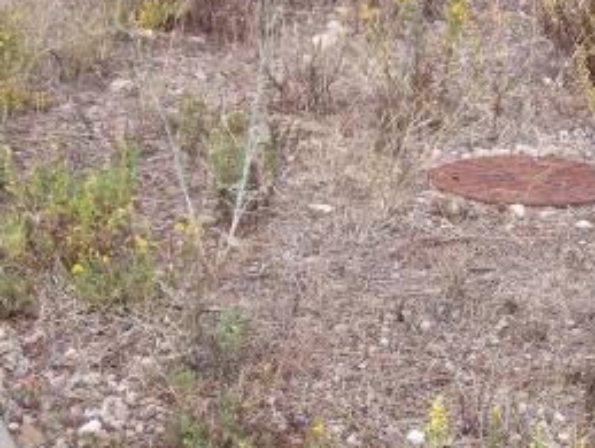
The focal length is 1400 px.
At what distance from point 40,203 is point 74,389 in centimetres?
114

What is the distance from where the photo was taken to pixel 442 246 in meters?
5.06

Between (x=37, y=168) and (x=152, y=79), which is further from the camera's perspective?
(x=152, y=79)

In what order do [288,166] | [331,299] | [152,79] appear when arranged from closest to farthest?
[331,299] < [288,166] < [152,79]

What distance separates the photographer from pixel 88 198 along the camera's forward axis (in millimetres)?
4937

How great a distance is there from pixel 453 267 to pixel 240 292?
2.42 ft

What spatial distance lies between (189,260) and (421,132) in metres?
1.66

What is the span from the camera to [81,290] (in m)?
4.65

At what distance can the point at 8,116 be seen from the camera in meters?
6.58

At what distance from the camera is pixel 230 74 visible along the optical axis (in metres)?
6.94

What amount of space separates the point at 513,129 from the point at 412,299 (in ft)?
5.92

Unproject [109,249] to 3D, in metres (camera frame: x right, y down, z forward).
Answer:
(-0.65, 0.09, 4.94)

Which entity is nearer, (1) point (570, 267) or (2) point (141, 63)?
(1) point (570, 267)

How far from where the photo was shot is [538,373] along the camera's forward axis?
13.7ft

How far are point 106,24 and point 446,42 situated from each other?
1983mm

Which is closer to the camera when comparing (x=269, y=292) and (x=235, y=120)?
(x=269, y=292)

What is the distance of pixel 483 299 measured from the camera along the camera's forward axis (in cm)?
463

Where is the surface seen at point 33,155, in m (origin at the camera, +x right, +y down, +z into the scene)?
(-1.11, -0.29, 6.12)

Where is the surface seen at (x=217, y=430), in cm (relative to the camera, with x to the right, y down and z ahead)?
(-22, 57, 385)

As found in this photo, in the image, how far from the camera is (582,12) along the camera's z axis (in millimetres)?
6666

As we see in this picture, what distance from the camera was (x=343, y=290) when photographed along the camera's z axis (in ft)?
15.6

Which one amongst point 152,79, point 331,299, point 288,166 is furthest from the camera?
point 152,79

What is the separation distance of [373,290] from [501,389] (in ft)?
2.68
